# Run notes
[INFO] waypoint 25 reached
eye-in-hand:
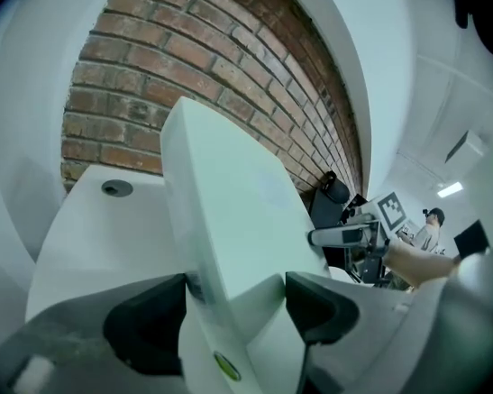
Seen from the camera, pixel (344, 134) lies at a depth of 29.1 inches.
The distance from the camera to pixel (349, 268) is 8.2 inches.
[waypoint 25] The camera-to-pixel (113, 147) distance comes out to 9.1 inches.
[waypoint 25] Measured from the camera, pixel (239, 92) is 12.9 inches away.
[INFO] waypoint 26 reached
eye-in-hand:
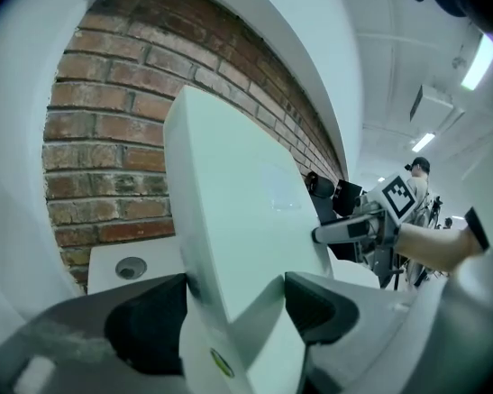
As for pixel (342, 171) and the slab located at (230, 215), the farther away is pixel (342, 171).
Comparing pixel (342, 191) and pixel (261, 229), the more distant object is pixel (342, 191).
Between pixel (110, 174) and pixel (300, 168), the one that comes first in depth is pixel (110, 174).
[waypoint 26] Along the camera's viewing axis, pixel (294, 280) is 2.9 inches out.
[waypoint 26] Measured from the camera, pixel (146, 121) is 8.8 inches away.
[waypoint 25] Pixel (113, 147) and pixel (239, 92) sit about 14.0 inches from each other.
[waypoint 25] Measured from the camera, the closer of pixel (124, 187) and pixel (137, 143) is pixel (124, 187).
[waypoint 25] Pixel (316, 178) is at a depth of 33.0 inches.
